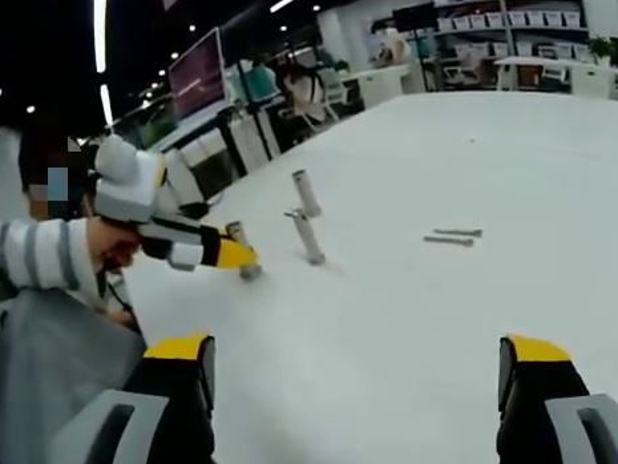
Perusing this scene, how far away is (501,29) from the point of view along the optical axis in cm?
288.9

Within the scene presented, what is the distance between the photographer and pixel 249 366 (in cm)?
21.9

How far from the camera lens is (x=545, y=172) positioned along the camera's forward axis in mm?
286

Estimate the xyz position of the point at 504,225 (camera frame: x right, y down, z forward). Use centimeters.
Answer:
(20.3, -0.5, 24.5)

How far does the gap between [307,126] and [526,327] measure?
248.2cm

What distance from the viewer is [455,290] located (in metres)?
0.209

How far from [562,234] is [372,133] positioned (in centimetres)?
54.1

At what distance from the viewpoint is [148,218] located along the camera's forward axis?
238 mm

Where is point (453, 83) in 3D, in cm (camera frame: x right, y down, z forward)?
(215.8, -228.6, 345.5)

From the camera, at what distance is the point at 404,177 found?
0.409 metres

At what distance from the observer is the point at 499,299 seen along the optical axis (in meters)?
0.181

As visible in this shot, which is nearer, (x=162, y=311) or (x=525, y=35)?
(x=162, y=311)

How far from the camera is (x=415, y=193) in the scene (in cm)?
36.1

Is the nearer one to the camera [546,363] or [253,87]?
[546,363]

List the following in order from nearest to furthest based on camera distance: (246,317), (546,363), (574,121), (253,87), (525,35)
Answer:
(546,363) < (246,317) < (574,121) < (253,87) < (525,35)

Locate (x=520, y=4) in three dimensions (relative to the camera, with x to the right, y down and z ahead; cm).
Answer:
(318.2, -361.1, 234.5)

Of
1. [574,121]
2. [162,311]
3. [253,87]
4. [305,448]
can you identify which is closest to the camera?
[305,448]

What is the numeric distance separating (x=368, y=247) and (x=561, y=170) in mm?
308

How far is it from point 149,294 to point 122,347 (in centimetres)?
12.2

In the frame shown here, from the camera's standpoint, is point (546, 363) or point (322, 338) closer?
point (546, 363)

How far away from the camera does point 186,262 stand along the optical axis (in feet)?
0.836

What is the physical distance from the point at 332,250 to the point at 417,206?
121mm

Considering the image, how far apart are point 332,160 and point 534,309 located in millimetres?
492
